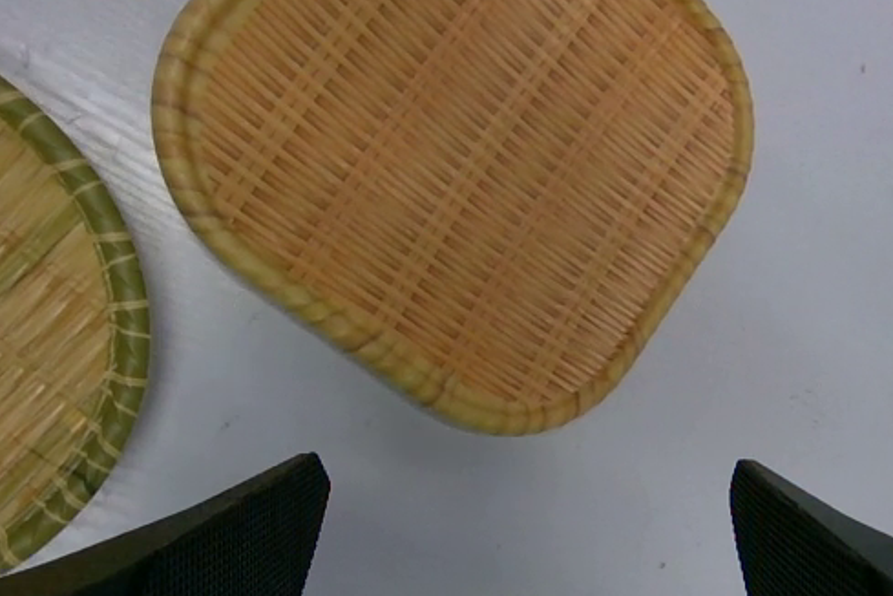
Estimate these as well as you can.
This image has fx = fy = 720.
In image terms, the vertical direction the yellow round plate near (35, 342) must move to reach the orange rounded square plate near (455, 159) is up.
The yellow round plate near (35, 342) is placed, relative to the orange rounded square plate near (455, 159), to the left in this shot.
